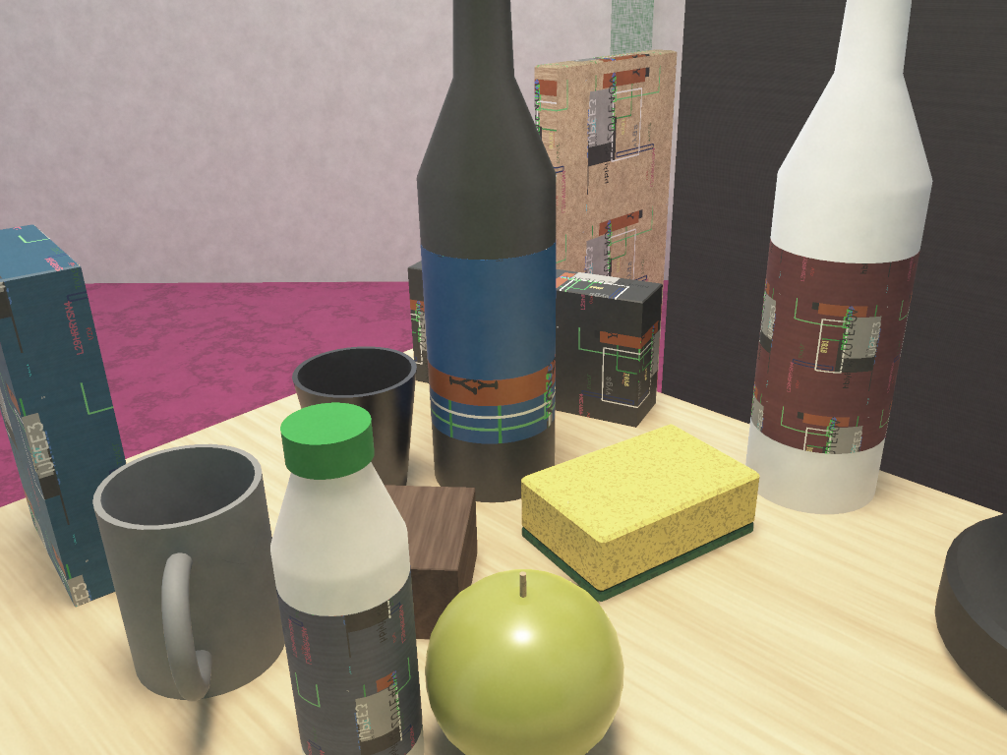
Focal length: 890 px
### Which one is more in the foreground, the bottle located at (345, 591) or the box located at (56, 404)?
the bottle

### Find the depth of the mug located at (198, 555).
about 0.361m

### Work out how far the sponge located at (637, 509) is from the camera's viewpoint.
about 0.448m

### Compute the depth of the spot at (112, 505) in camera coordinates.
about 0.388m

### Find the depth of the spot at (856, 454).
about 0.493m

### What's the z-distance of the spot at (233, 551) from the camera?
about 0.370m

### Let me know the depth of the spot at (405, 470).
about 0.536m

